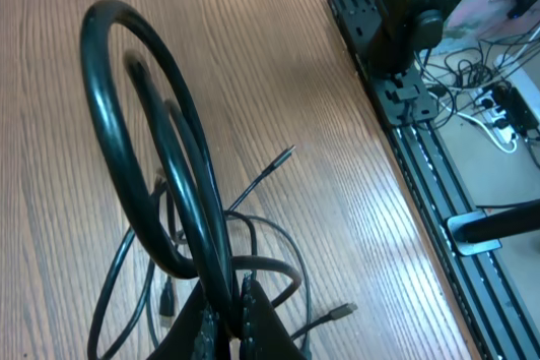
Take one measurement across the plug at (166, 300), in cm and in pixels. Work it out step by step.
Physical span ≈ 4.8 cm
Edge pixels: (166, 282), (166, 326)
Apparent span = 326 − 282 = 44 px
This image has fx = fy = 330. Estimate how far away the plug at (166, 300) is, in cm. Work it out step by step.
Distance from the camera = focal length × physical span / apparent span = 330 × 4.8 / 44 = 36.0 cm
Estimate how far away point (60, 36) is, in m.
0.508
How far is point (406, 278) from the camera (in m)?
0.385
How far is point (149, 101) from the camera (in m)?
0.084
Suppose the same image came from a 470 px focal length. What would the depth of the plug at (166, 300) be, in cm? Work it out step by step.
Distance from the camera = focal length × physical span / apparent span = 470 × 4.8 / 44 = 51.3 cm
